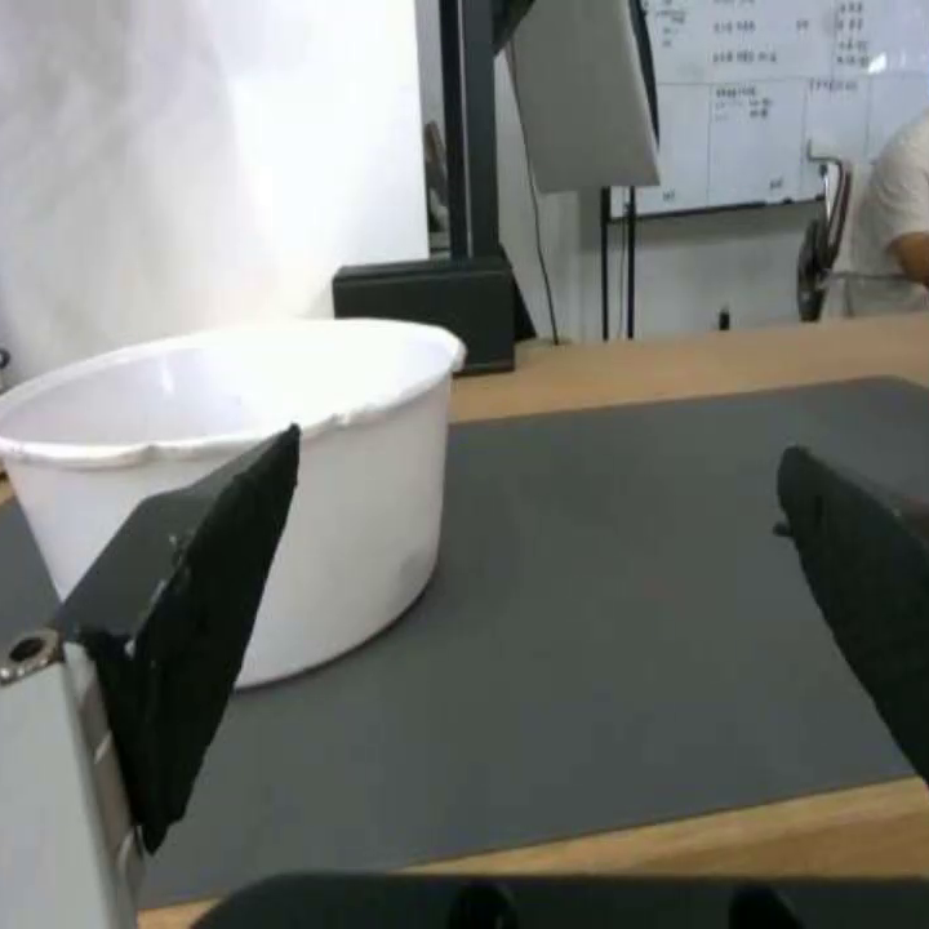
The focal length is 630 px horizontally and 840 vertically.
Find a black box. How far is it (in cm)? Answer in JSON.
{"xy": [465, 294], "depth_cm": 71.2}
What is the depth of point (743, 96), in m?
2.812
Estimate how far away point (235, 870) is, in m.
0.201
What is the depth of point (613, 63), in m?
1.713
